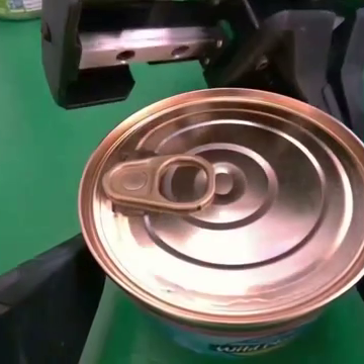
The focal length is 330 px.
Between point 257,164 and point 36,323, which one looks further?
point 257,164

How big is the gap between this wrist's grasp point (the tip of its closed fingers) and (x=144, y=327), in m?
0.042

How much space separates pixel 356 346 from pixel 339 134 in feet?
0.219

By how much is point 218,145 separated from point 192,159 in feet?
0.040

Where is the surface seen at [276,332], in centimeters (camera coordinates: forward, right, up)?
(7.7, 2.3, -3.6)

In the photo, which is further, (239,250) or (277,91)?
(277,91)

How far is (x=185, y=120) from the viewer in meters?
0.106

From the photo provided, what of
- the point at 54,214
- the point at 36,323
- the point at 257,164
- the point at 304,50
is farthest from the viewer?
the point at 54,214

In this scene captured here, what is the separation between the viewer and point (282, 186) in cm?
9.0

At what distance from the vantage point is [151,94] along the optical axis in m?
0.203

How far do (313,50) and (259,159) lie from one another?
55 millimetres

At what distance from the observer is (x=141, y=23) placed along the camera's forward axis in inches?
4.56

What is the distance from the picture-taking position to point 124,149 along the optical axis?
0.101 m

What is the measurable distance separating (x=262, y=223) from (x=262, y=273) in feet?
0.044

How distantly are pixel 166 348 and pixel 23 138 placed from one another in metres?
0.136

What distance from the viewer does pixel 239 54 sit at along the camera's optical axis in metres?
0.122

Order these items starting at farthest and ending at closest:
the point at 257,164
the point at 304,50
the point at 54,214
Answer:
the point at 54,214 → the point at 304,50 → the point at 257,164

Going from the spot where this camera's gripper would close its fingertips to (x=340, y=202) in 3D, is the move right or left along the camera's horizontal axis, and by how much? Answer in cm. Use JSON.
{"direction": "right", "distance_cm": 2.5}

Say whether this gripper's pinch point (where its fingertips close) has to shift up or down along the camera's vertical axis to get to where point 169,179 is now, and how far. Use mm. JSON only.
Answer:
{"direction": "up", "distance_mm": 20}

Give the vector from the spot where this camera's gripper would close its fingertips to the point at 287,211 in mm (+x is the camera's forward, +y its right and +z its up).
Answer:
(-23, 11, 11)

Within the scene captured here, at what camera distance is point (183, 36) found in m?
0.121

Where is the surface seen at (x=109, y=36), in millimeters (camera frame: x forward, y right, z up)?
(112, -24, 49)

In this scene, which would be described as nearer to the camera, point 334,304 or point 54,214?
point 334,304

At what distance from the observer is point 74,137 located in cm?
18.1

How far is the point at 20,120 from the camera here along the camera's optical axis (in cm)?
19.5

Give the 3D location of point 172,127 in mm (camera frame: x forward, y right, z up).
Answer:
(105, -3, 17)

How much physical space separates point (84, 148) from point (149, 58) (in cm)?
6.9
